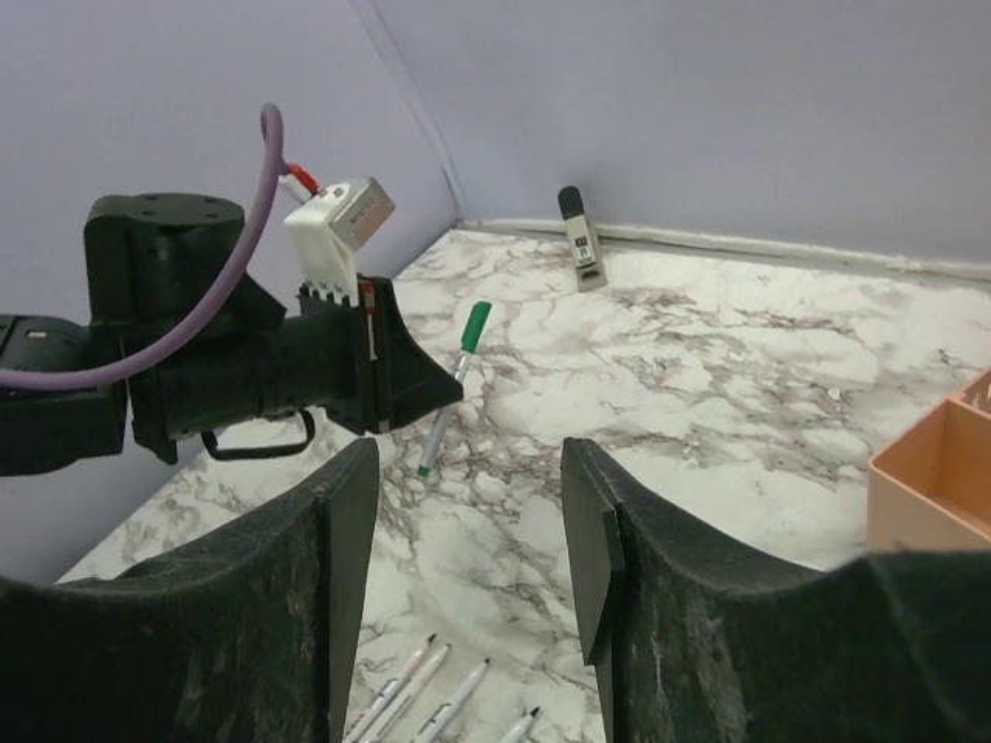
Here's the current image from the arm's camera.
Q1. How far to go forward till I'm level with the silvery-white pen at (390, 689)?
A1. ~18 millimeters

Q2. How far does the hand need to go straight ahead to be even with the orange desk organizer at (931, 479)?
A2. ~98 millimeters

Q3. Would the gripper have to move left or right to meet the silvery-white pen at (390, 689)?
A3. left

Q4. distance left right from fingers to the orange desk organizer?
A4. 270 millimeters right

